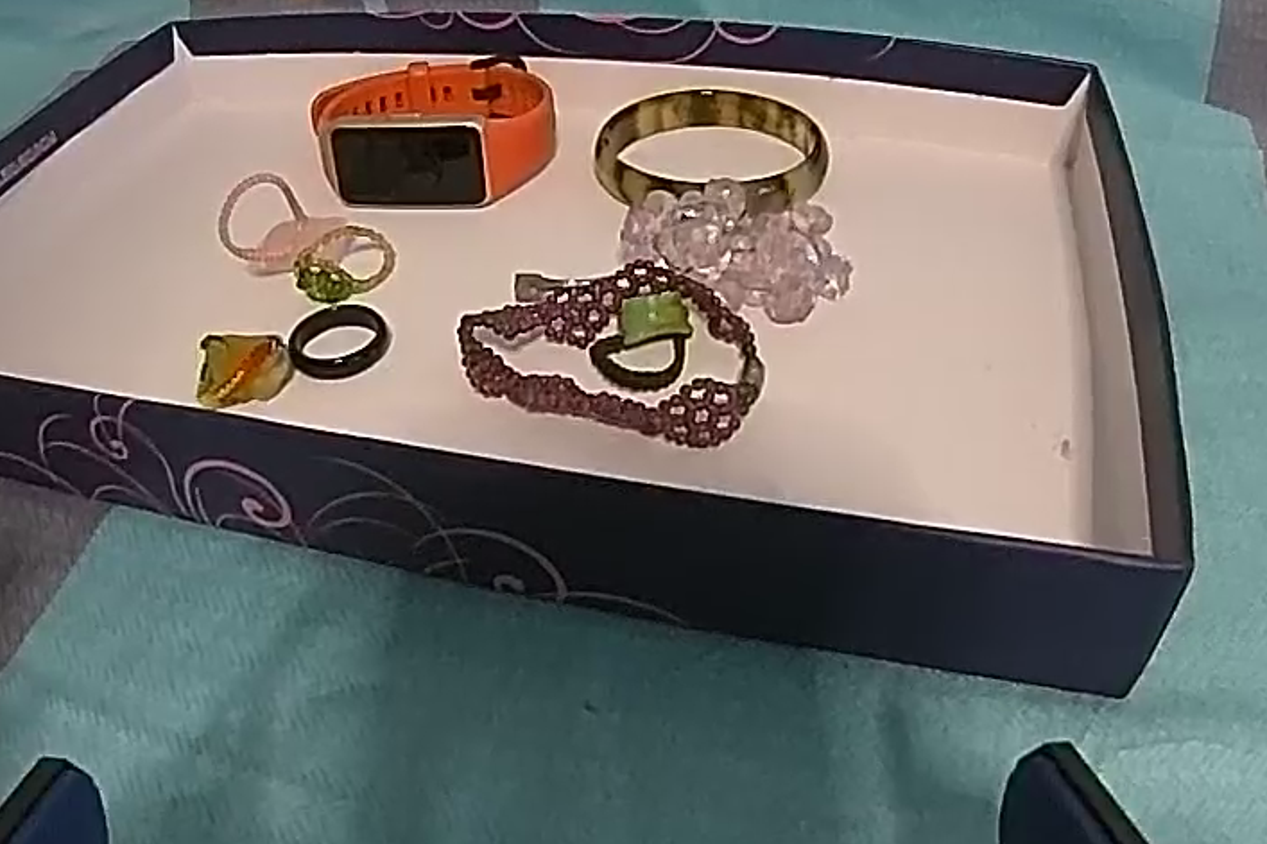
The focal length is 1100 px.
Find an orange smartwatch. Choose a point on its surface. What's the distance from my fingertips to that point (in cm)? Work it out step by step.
Where the fingertips would meet: pixel (553, 762), depth ≈ 12.9 cm
Orange smartwatch: pixel (434, 129), depth ≈ 26.7 cm
Forward = object depth - fingertip depth = 26.7 - 12.9 = 13.8 cm
Right of the fingertips ≈ -2.9 cm
Down from the fingertips ≈ -11.9 cm
Distance = √(forward² + right² + down²) = √(13.8² + (-2.9)² + (-11.9)²) = 18.5 cm
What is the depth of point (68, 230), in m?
0.30
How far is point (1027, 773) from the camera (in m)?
0.10
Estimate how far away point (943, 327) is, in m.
0.23
